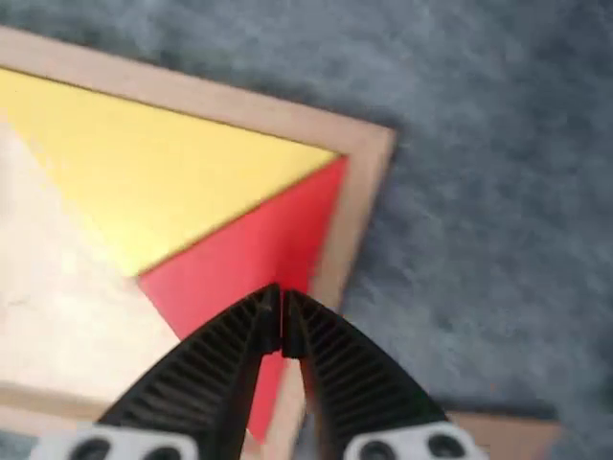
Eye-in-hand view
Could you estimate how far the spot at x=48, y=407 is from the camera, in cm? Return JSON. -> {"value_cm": 14.7}
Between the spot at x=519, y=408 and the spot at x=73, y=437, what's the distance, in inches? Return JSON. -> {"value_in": 5.4}
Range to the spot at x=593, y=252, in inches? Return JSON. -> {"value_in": 5.2}
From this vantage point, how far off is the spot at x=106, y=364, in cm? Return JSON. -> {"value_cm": 14.7}
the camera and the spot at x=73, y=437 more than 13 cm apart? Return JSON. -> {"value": false}
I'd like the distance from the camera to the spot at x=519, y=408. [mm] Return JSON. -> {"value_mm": 147}
